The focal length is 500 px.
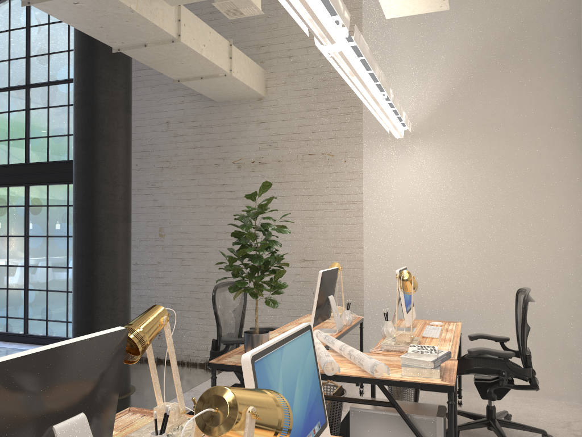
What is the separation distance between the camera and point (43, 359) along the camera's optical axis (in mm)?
1249

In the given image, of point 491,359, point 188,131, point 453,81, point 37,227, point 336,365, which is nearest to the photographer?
point 336,365

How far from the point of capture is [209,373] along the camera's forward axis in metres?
5.45

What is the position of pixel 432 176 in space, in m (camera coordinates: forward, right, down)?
(4.93, 1.38, -0.48)

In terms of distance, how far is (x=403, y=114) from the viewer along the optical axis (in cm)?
416

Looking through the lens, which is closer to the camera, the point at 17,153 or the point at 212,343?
the point at 212,343

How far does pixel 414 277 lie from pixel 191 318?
3.21m

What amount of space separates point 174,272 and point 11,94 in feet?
12.6

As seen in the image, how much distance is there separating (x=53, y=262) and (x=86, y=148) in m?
2.99

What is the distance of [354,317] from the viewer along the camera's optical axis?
14.7 feet

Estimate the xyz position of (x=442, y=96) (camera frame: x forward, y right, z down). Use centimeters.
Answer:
(491, 147, -126)

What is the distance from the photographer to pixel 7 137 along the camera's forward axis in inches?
286

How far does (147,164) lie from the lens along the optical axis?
6.06 meters

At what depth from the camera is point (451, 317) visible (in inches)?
191

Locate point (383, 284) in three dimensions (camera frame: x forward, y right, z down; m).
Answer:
(5.07, 0.93, 0.59)

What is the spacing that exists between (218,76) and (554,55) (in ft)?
10.1

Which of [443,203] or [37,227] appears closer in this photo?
[443,203]

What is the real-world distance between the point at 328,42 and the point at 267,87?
3.25m

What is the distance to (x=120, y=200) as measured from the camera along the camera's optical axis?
469 centimetres

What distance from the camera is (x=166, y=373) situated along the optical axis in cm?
546

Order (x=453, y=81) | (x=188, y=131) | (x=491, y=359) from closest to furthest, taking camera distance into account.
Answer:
(x=491, y=359), (x=453, y=81), (x=188, y=131)

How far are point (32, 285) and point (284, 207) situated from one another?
159 inches

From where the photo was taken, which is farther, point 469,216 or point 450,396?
point 469,216
